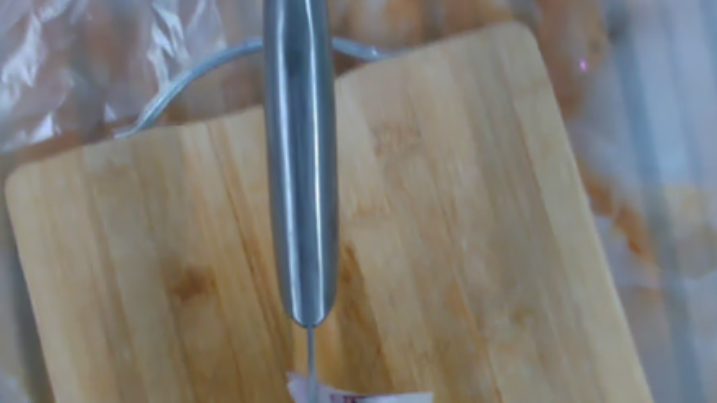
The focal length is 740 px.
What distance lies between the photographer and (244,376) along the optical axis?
0.302 meters

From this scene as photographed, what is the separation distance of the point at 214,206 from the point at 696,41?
0.722ft

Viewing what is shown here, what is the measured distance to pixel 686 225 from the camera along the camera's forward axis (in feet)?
1.068

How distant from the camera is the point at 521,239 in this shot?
308 millimetres

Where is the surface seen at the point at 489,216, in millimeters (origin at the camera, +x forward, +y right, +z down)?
(309, 54, 6)

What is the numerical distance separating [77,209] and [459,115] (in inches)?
6.60

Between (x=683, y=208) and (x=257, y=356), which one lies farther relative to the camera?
(x=683, y=208)

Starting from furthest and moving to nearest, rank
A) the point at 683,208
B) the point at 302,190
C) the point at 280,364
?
the point at 683,208, the point at 280,364, the point at 302,190

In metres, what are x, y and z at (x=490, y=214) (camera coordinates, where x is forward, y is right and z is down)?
(0.309, 0.055, 0.006)

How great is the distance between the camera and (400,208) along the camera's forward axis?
12.20 inches

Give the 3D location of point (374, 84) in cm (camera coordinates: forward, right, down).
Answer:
(31.7, 0.7, -5.0)

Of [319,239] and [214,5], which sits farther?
[214,5]

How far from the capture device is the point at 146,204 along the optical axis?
31.2 centimetres

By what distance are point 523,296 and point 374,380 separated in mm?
70

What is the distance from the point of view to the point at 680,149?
12.95 inches

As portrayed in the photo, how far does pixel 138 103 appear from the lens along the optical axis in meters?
0.330

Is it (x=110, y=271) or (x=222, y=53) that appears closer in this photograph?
(x=110, y=271)

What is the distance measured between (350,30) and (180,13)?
0.077 m

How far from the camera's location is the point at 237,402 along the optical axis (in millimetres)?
301

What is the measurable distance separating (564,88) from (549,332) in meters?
0.107

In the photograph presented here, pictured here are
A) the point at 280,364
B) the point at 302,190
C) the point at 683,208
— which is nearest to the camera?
the point at 302,190

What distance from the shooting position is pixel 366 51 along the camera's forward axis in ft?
1.088

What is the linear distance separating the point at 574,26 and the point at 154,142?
0.190 meters
